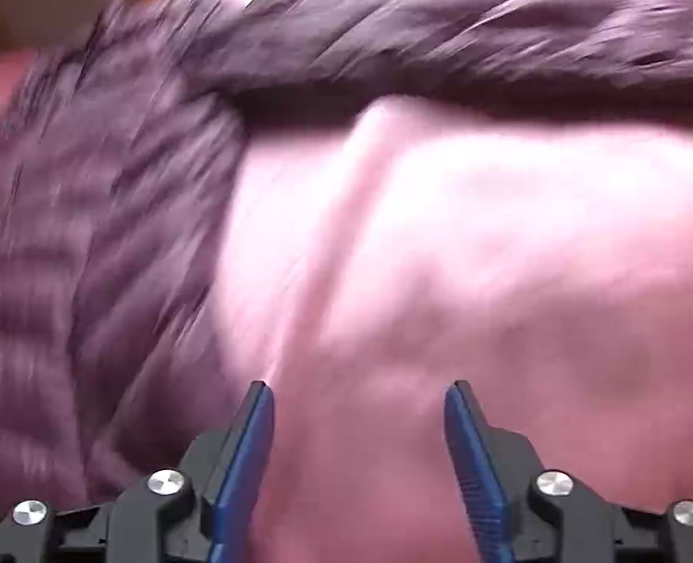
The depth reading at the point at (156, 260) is 0.199 metres.
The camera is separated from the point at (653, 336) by 0.132 metres.
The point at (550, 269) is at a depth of 0.158 metres.
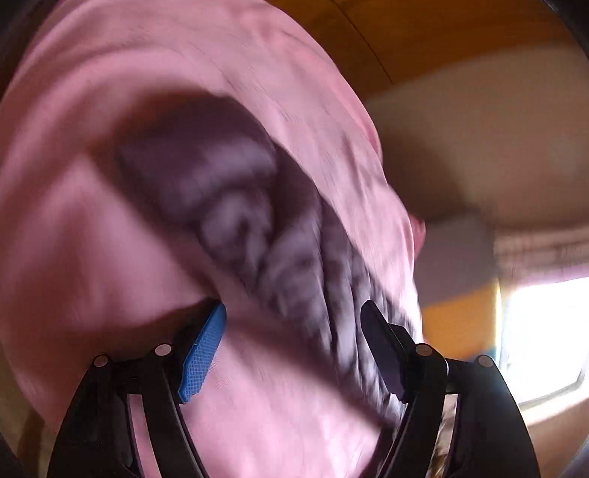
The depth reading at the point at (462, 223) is 0.828 metres.
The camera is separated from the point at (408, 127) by 1.080 metres.
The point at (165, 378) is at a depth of 0.056 metres.
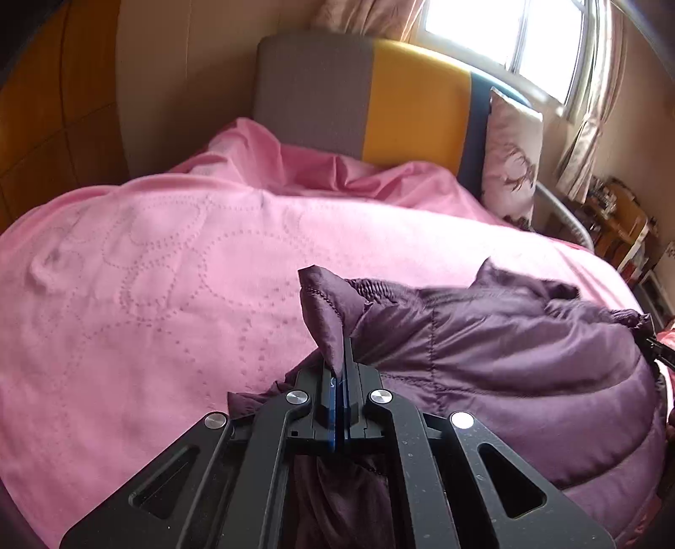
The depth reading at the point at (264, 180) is 0.671 metres.
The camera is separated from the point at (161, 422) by 0.120 metres.
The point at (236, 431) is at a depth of 0.069 metres.
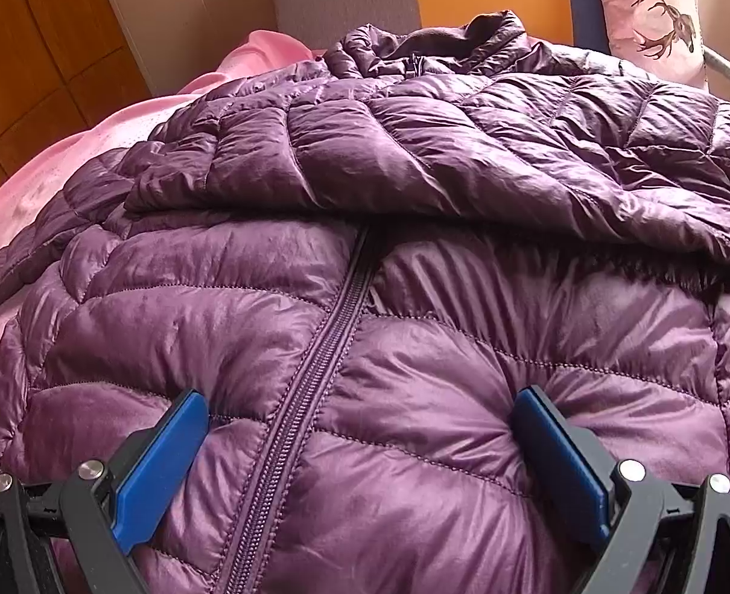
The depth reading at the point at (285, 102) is 0.191 metres.
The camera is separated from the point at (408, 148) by 0.138 metres.
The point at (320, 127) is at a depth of 0.155 metres.
